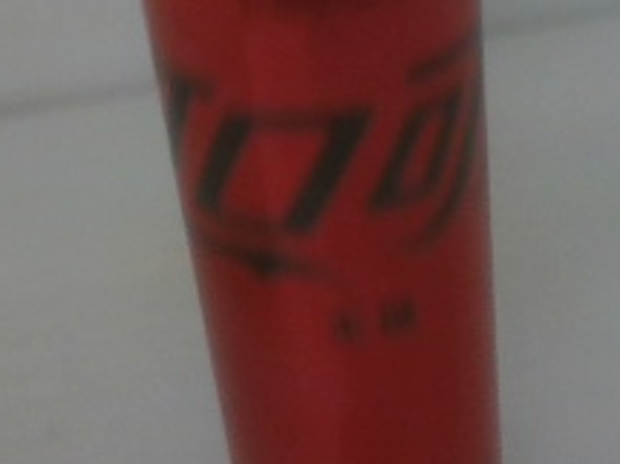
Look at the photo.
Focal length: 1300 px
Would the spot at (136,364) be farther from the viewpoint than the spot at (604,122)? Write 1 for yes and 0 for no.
0
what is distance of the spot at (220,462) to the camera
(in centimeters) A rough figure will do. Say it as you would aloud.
thirty-one centimetres
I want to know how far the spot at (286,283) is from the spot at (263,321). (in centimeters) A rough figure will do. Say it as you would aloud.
one centimetre
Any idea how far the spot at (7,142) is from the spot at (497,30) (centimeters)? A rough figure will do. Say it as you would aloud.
nineteen centimetres
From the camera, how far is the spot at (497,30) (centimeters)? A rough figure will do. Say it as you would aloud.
fifty-one centimetres
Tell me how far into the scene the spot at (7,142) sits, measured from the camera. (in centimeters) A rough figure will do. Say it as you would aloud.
forty-seven centimetres
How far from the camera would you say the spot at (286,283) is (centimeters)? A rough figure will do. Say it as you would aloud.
twenty-two centimetres
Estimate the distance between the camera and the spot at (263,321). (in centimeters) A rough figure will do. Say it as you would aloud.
twenty-three centimetres
